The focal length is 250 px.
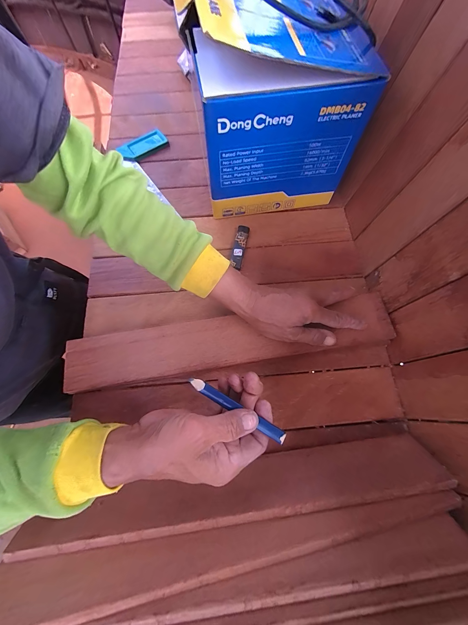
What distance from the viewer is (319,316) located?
304 mm

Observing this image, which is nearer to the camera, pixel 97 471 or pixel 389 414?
pixel 97 471

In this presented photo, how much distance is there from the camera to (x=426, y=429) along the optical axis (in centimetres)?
28.7

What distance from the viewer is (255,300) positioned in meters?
0.300

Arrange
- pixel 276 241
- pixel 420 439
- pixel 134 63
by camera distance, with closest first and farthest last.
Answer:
pixel 420 439
pixel 276 241
pixel 134 63

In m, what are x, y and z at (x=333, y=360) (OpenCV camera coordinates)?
(0.134, 0.065, 0.334)

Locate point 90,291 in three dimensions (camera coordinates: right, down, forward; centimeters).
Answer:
(-21.5, -3.2, 37.1)

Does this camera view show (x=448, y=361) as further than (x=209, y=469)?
Yes

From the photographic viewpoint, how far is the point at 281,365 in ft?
1.097

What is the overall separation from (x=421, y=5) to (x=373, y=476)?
0.523m

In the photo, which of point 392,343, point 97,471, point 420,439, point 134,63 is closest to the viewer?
point 97,471

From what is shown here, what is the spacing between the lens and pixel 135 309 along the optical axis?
363 millimetres

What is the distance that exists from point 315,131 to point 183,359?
12.87 inches

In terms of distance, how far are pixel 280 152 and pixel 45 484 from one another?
0.421 meters

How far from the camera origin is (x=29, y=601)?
194mm

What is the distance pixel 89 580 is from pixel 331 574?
199mm

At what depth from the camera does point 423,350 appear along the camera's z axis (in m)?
0.287

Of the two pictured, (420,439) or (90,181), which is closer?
(90,181)

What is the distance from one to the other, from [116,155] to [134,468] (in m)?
0.281

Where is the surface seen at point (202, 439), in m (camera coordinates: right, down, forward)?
(-0.025, 0.099, 0.193)

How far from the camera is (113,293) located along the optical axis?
1.214 feet

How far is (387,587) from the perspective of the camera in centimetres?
19.7

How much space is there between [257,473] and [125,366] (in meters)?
0.198
